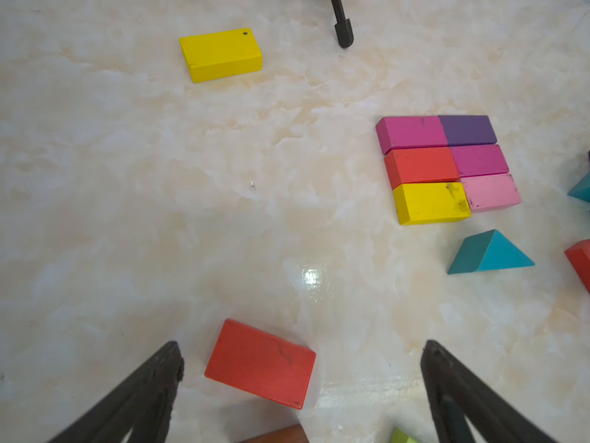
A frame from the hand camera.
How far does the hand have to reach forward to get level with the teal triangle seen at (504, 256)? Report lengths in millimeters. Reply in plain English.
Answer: Only counting the approach direction, the teal triangle seen at (504, 256) is forward of the fingertip plane by 91 millimeters.
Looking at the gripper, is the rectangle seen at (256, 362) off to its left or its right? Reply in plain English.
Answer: The lateral correction needed for the rectangle seen at (256, 362) is to the left.
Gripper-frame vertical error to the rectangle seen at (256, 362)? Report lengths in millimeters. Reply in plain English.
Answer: For the arm to point straight at the rectangle seen at (256, 362), its up/down shift in gripper coordinates is 50 millimeters down.
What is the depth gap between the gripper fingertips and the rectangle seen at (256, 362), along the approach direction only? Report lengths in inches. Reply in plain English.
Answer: Depth-wise, along the approach, the rectangle seen at (256, 362) lies in front of the fingers by 1.2 inches.
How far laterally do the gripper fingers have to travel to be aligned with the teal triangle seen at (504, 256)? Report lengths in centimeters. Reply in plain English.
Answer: Compared with the fingertips, the teal triangle seen at (504, 256) sits off to the side by 15.1 centimeters right.
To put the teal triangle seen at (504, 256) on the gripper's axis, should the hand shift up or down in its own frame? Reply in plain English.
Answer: In the gripper's own frame, the vertical direction toward the teal triangle seen at (504, 256) is down.
